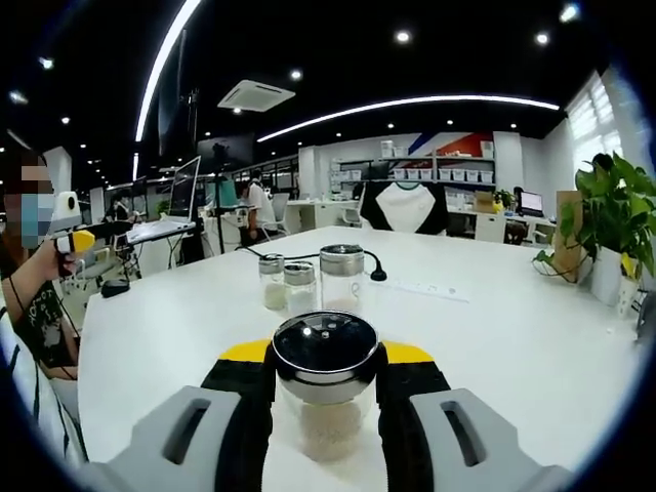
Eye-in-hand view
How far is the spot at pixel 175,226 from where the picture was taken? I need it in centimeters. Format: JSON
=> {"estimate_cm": 64.1}
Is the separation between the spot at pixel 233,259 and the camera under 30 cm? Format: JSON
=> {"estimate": false}
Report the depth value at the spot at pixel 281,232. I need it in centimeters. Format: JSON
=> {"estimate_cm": 264.2}
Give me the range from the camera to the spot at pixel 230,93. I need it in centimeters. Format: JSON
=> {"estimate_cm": 224.7}
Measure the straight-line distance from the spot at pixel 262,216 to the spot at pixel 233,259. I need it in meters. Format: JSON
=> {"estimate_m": 1.852}
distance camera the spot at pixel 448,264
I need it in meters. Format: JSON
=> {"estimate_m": 0.528}
